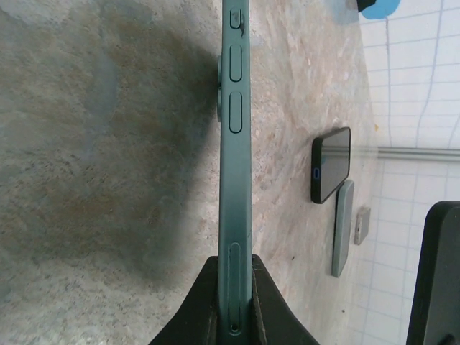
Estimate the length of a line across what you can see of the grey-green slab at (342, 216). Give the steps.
True span ~ 15.5 cm
Edges: (338, 277), (346, 180)
Span in the image = sqrt((346 - 338)**2 + (277 - 180)**2) = 97 px
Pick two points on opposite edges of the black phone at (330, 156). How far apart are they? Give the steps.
True span ~ 7.6 cm
Edges: (329, 196), (331, 131)
Span in the image = sqrt((331 - 329)**2 + (196 - 131)**2) = 65 px
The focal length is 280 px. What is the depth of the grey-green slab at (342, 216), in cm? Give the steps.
Depth = focal length * true span / span in the image = 280 * 15.5 / 97 = 44.7 cm
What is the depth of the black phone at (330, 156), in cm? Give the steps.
Depth = focal length * true span / span in the image = 280 * 7.6 / 65 = 32.7 cm
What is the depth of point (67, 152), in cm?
8.5
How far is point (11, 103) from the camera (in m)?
0.07
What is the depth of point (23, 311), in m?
0.08
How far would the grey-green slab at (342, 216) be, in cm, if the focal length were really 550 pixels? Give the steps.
Depth = focal length * true span / span in the image = 550 * 15.5 / 97 = 87.9 cm
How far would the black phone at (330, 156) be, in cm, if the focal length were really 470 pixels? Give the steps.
Depth = focal length * true span / span in the image = 470 * 7.6 / 65 = 55.0 cm
